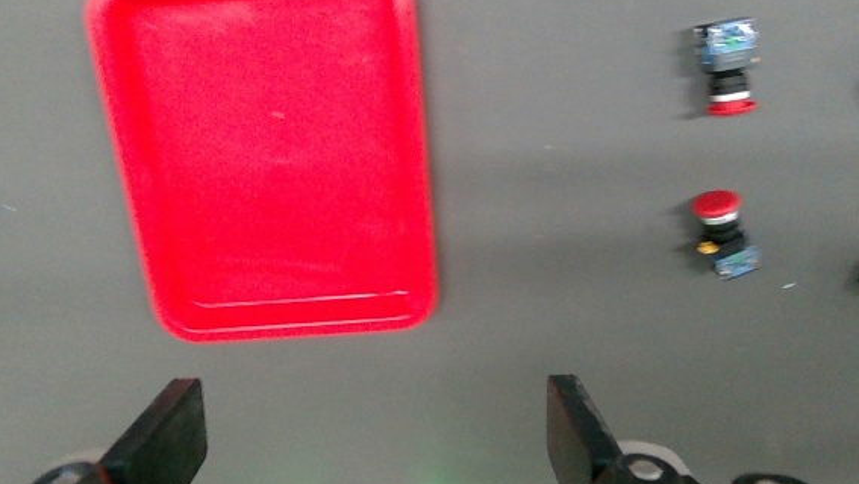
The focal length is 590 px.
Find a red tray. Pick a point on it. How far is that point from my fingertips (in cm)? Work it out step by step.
Where the fingertips would meet: at (378, 415), depth ≈ 16.4 cm
Red tray: at (261, 84), depth ≈ 51.6 cm
Ahead = object depth − fingertip depth = 51.6 − 16.4 = 35.2 cm
Right of the fingertips ≈ -12.5 cm
Down from the fingertips ≈ -15.8 cm
Total distance = √(ahead² + right² + down²) = √(35.2² + (-12.5)² + (-15.8)²) = 40.6 cm
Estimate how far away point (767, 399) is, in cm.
61.0
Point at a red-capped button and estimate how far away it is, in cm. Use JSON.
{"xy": [718, 202], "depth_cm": 52.6}
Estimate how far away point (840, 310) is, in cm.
57.8
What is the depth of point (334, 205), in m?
0.550
